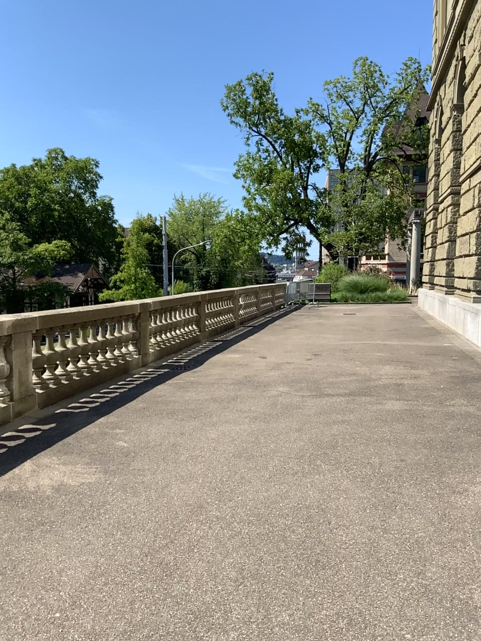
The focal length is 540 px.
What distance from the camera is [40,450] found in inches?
185

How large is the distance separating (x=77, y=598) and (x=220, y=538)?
0.82m

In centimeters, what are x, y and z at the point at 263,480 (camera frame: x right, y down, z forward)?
(17, 117, 376)

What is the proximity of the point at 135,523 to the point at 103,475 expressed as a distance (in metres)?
0.86

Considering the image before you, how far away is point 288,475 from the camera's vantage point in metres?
3.86

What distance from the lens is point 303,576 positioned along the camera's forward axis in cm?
257

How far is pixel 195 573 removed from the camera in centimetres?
261

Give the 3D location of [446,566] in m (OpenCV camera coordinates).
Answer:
(1.02, 1.25, 2.66)

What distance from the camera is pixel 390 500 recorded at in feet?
11.1

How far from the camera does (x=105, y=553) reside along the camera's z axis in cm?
283

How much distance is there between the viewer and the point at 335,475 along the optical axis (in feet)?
12.6

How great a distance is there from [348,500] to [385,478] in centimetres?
49

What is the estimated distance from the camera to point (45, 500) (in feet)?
11.7

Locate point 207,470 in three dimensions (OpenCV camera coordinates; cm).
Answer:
(-23, 116, 395)

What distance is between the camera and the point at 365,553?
9.11 feet
